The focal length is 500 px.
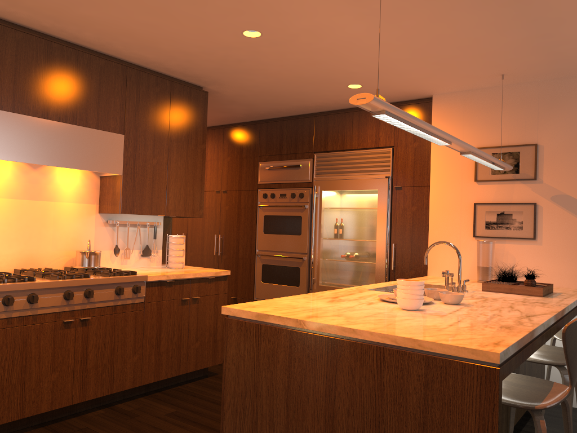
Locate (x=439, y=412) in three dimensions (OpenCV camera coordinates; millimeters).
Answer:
(534, 693, 1769)

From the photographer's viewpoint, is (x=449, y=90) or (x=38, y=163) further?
(x=449, y=90)

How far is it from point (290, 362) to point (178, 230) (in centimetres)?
481

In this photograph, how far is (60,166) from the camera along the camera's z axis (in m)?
3.52

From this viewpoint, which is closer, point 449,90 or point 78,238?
point 78,238

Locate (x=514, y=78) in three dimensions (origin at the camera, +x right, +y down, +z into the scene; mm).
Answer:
(1843, -1125, 4081)

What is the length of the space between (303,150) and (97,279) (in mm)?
2867

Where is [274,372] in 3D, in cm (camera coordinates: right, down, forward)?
(-6, 69, 221)

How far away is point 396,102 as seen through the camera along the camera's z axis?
4.95 meters

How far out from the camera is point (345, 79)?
4.26 metres

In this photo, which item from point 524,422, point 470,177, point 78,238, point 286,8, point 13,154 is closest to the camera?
point 286,8

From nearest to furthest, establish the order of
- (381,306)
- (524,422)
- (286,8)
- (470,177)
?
(381,306) → (286,8) → (524,422) → (470,177)

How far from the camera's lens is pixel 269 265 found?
5.76 metres

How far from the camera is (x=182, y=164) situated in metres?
4.43

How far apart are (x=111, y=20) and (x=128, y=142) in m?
1.04

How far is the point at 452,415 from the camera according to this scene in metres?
1.74

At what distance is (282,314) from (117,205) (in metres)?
2.24

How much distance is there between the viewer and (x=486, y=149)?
14.2 ft

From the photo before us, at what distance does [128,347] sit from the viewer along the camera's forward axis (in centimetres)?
360

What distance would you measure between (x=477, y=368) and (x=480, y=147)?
10.0 feet

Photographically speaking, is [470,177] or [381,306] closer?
[381,306]

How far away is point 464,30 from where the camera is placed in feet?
10.4

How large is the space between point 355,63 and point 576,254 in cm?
227
